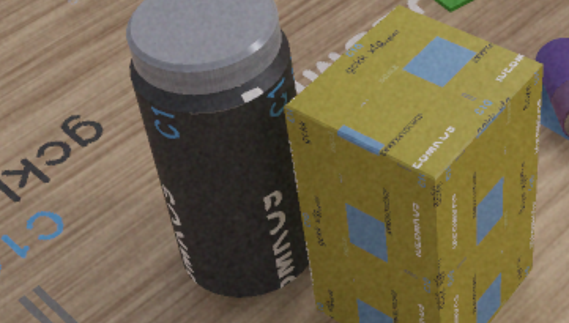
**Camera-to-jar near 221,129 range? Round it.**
17 inches

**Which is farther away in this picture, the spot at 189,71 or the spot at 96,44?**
the spot at 96,44

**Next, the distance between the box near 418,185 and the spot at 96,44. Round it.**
12 inches

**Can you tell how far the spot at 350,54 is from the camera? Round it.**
17 inches

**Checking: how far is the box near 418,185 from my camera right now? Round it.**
15 inches

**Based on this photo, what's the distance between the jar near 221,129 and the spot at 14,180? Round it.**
7 inches

